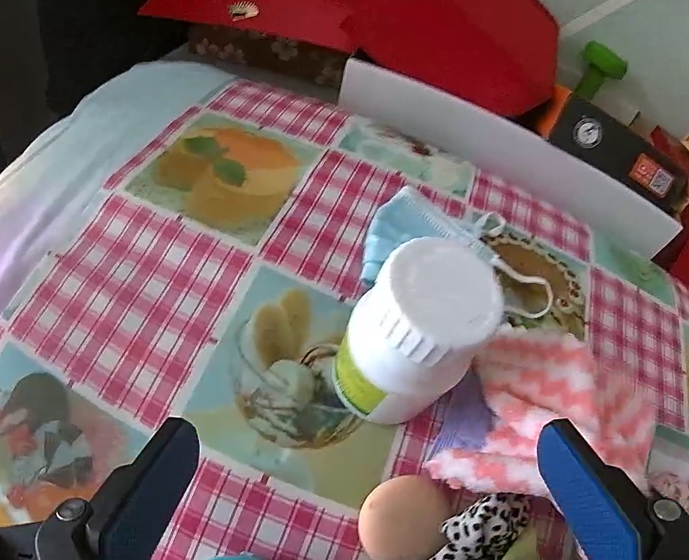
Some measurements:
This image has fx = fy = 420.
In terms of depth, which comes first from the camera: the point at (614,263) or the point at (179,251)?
the point at (179,251)
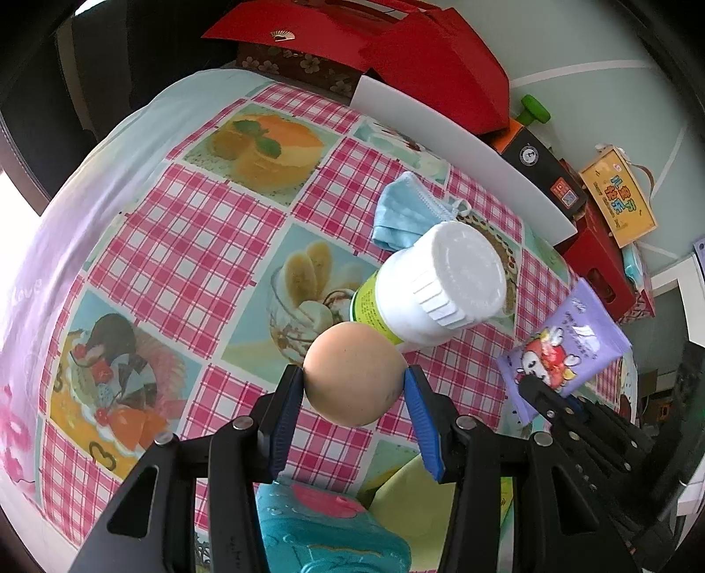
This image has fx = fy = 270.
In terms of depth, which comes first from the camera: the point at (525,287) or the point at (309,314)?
the point at (309,314)
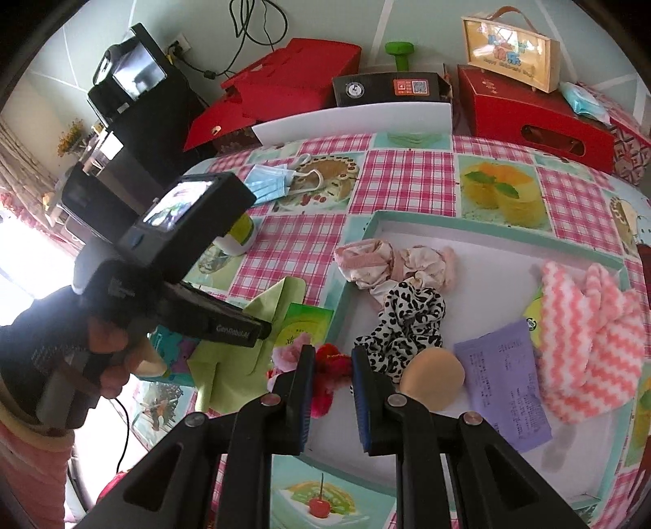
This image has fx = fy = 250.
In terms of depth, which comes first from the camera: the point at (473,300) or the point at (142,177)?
the point at (473,300)
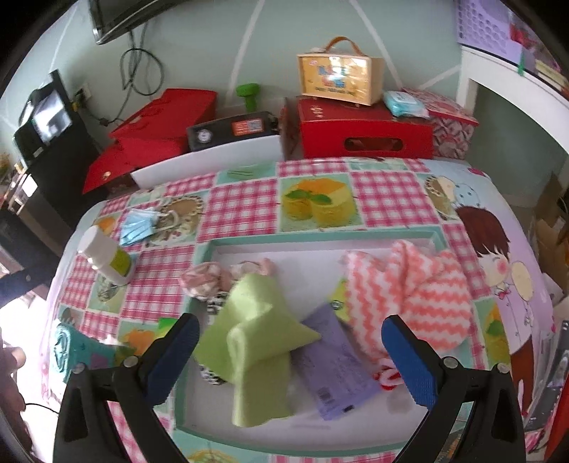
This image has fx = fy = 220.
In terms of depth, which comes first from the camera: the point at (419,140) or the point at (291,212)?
the point at (291,212)
